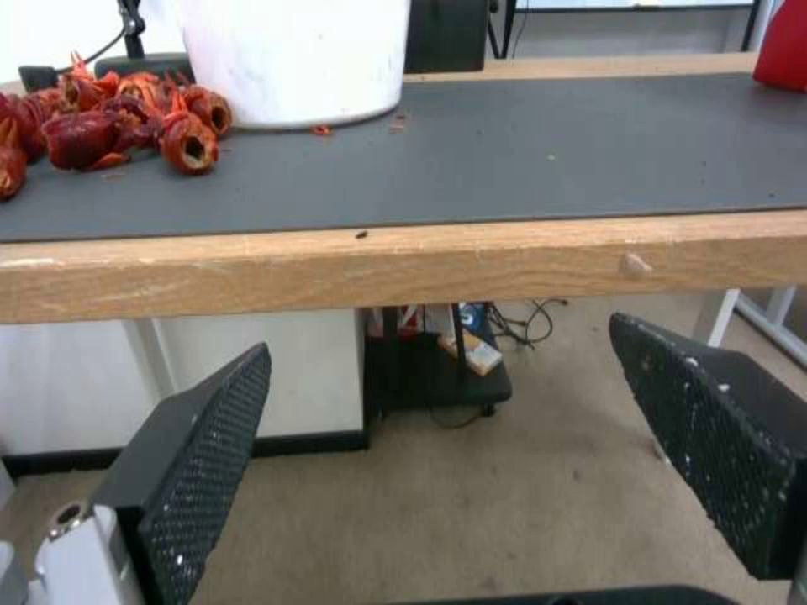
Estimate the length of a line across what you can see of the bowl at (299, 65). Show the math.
Real size ≈ 18.0 cm
Edge pixels: (191, 65), (403, 65)
Size in the image = 403 − 191 = 212 px
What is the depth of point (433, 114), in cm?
38.2
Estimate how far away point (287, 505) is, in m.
1.015
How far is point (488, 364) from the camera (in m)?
1.286
